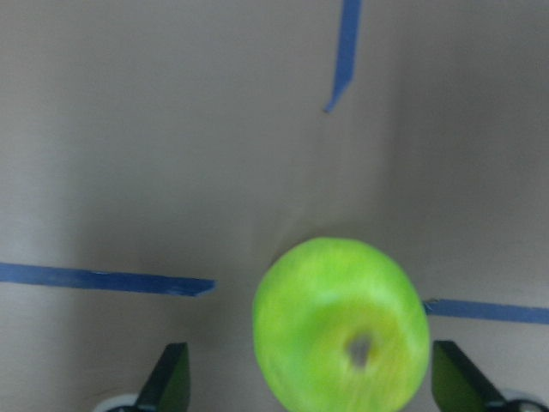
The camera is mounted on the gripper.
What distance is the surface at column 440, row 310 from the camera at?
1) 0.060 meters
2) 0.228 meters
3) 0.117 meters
2)
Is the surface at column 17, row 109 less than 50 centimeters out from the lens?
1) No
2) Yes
2)
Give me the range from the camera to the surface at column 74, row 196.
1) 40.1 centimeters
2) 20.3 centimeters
2)
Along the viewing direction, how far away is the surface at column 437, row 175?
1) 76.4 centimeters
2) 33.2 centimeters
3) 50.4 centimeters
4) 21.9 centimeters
4)
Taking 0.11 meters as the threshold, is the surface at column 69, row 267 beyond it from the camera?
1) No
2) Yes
2)
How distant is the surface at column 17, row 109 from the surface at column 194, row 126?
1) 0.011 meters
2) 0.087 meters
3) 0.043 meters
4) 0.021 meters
2)
